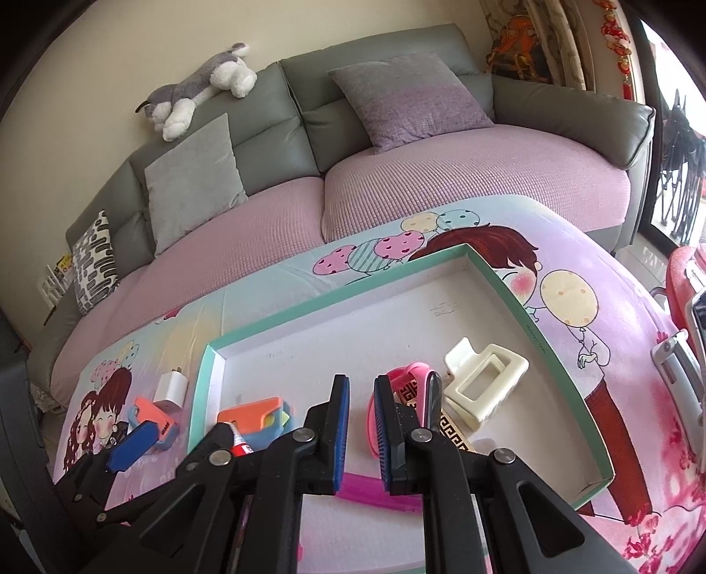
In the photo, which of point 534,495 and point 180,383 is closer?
point 534,495

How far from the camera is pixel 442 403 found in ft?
0.54

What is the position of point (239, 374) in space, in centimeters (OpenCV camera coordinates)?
(-12.4, 6.5, 26.2)

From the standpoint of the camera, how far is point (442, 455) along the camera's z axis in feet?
0.21

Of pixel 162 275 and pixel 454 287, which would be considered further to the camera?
pixel 162 275

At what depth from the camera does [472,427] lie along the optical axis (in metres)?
0.15

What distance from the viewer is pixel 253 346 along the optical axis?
0.907 feet

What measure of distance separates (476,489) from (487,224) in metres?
0.31

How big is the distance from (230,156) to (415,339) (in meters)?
0.89

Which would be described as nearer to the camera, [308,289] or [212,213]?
[308,289]

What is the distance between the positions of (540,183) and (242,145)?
3.075ft

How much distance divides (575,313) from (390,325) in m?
0.17

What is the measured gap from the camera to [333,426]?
8.4 centimetres

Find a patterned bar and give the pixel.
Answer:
[452,431]

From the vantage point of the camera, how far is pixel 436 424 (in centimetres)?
14.1

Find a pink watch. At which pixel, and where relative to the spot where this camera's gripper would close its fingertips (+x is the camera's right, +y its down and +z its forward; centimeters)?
(407, 375), offset (3.1, 0.4, 3.8)

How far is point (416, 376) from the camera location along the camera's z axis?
0.16m

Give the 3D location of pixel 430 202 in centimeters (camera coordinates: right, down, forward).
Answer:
(12.2, -18.5, 41.8)

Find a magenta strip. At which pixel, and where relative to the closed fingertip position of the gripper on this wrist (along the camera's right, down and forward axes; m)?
(375, 490), offset (0.010, 0.075, 0.014)

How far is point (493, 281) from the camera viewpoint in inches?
8.23

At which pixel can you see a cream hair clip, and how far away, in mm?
(483, 384), 156 mm
